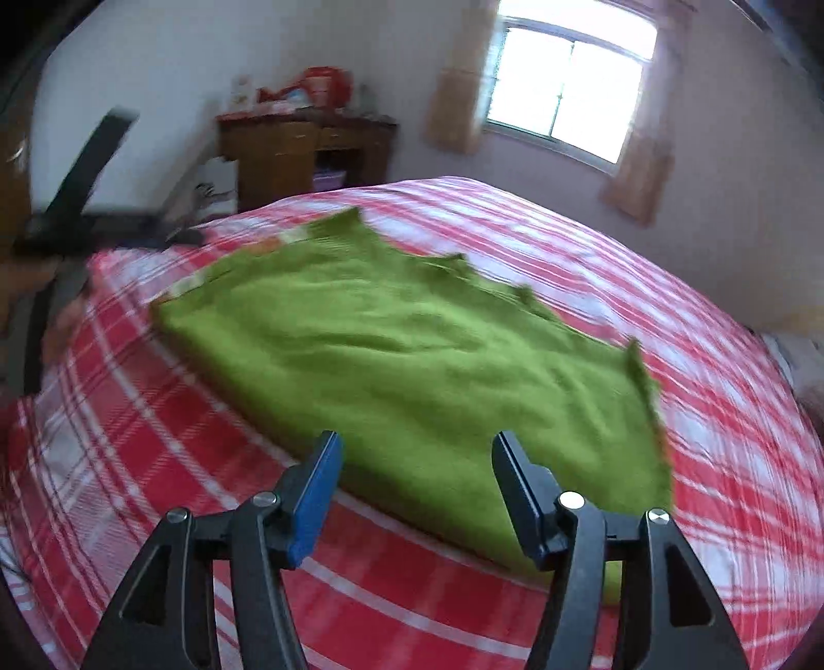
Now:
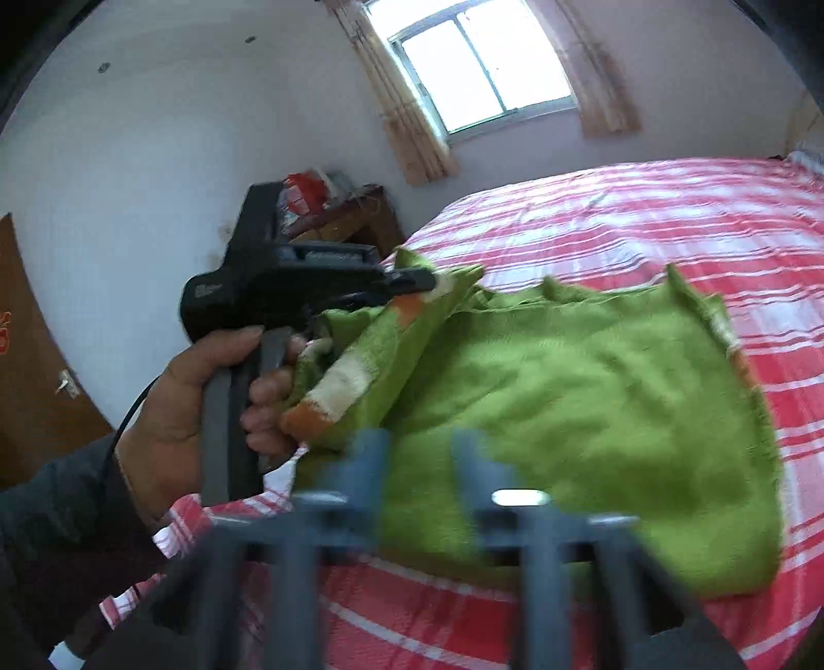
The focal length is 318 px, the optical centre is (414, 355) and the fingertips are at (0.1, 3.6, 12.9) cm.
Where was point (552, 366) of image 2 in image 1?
[512, 354]
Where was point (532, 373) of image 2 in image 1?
[498, 352]
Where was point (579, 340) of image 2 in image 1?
[535, 347]
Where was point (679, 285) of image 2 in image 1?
[636, 357]
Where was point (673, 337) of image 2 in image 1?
[616, 391]
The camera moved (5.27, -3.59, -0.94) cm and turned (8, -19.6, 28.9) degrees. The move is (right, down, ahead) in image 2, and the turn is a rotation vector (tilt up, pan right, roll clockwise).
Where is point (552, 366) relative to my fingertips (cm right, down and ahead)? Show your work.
Same point in image 1: (512, 354)
Lens distortion: small
Without the rotation = (512, 354) rotated by (-8, 19.6, -28.9) degrees = (642, 314)
Disparity in x = 642 - 552 = 90 px
Pixels from centre = 642 - 414 = 228 px
Depth = (focal length * move right - pixels from centre * move ahead) / disparity = (318 * 5.27 - 228 * (-0.94)) / 90 = (1675.86 - (-214.32)) / 90 = 1890.18 / 90 = 21.0 cm
Right of the camera ~ 9.7 cm
Down from the camera ~ 0.8 cm
From the fingertips = (right, down, depth) - fingertips = (9.7, 0.8, 21.0) - (0.1, 3.6, 12.9) = (9.6, -2.8, 8.1) cm
Between the fingers? no
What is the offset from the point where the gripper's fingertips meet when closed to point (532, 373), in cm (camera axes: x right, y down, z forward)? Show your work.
Same point in image 1: (498, 352)
Lens distortion: small
Without the rotation = (498, 352) rotated by (-8, 19.6, -28.9) degrees = (623, 321)
Disparity in x = 623 - 532 = 91 px
Pixels from centre = 623 - 414 = 209 px
Depth = (focal length * move right - pixels from centre * move ahead) / disparity = (318 * 5.27 - 209 * (-0.94)) / 91 = (1675.86 - (-196.46)) / 91 = 1872.32 / 91 = 20.6 cm
Right of the camera ~ 8.1 cm
Down from the camera ~ 1.2 cm
From the fingertips = (right, down, depth) - fingertips = (8.1, 1.2, 20.6) - (0.1, 3.6, 12.9) = (8.0, -2.4, 7.7) cm
Between the fingers? no
